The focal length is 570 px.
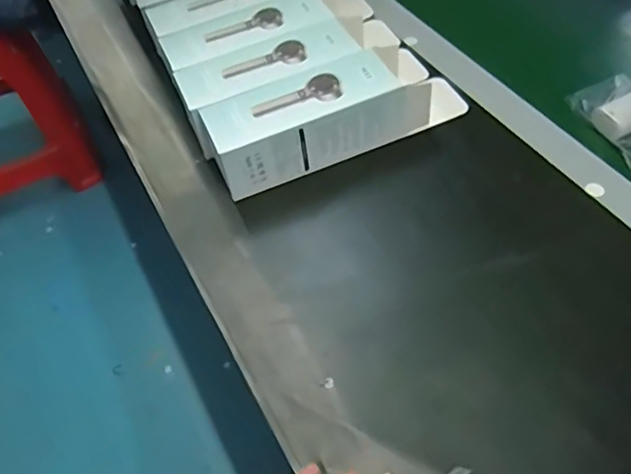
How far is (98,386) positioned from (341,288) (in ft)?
3.190

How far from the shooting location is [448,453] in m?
0.351

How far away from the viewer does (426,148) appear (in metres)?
0.503

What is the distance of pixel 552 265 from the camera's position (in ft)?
1.345

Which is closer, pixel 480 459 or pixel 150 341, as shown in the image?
pixel 480 459

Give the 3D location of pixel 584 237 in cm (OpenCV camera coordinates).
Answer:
(19.6, 0.0, 41.5)

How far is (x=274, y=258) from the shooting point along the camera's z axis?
0.452m

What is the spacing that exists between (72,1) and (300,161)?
453 millimetres

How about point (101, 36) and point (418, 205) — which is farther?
point (101, 36)

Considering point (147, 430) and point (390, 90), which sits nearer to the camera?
point (390, 90)

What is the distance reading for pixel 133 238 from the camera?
142.6 cm

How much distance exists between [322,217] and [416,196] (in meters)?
0.078

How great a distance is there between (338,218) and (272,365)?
0.436 feet

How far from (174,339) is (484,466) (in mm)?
971

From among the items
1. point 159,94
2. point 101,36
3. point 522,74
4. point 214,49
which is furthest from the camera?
point 522,74

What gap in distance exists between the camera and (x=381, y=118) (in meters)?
0.485

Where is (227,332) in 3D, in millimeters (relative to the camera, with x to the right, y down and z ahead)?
(-65, 70, 417)

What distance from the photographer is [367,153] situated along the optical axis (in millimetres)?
504

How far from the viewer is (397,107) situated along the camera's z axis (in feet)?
1.574

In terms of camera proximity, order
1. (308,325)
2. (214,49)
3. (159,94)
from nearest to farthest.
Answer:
(308,325)
(214,49)
(159,94)

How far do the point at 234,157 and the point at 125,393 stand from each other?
922 mm

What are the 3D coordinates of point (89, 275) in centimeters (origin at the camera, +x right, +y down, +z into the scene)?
(-54.6, 9.4, 137.5)

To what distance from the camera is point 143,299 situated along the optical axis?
129.5 centimetres
